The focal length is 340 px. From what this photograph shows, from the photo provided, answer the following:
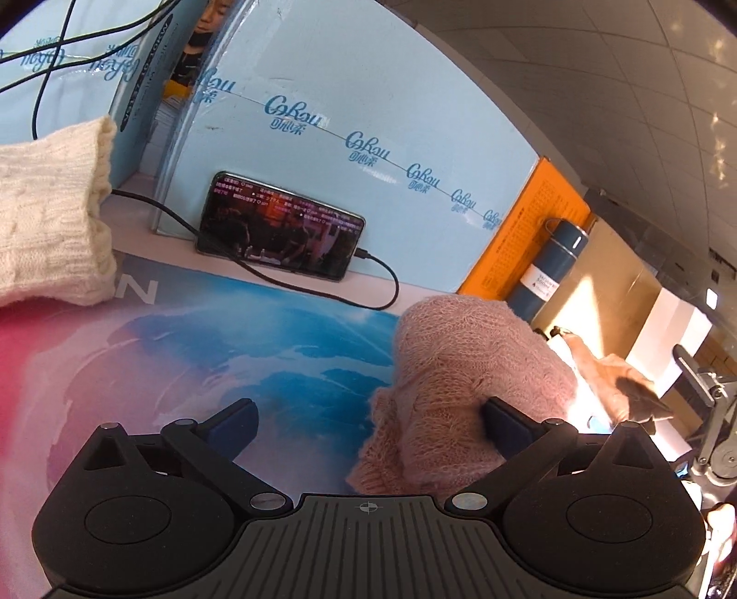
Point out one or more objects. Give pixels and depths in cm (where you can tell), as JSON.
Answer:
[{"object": "orange box", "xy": [529, 231], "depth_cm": 54.0}, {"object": "cream cable-knit sweater", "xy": [50, 221]}, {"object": "metal clamp", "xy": [711, 427]}, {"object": "fluffy pink knitted garment", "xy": [461, 382]}, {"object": "printed mat", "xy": [193, 350], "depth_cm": 17.7}, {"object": "phone", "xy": [280, 231], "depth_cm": 30.0}]

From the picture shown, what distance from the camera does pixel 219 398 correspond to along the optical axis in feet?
0.528

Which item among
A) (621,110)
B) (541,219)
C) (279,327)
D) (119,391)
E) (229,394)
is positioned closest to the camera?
(119,391)

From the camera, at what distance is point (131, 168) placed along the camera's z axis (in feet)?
1.022

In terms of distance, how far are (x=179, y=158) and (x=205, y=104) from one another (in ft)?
0.158

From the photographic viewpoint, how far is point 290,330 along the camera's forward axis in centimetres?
24.7

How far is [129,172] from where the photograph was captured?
0.309 meters

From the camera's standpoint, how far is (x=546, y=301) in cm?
55.5

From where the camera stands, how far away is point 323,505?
60 mm

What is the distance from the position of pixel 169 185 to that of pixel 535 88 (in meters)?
4.250

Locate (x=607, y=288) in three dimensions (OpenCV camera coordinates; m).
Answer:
(0.505, -0.062, 0.607)

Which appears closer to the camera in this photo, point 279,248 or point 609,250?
point 279,248

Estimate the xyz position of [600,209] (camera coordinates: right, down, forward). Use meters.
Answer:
(3.938, -1.834, 4.725)

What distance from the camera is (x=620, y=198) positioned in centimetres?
420.2

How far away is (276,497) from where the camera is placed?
0.206 ft

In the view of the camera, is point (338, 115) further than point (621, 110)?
No

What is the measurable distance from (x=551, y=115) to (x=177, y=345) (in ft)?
15.729

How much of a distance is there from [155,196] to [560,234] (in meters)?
0.575
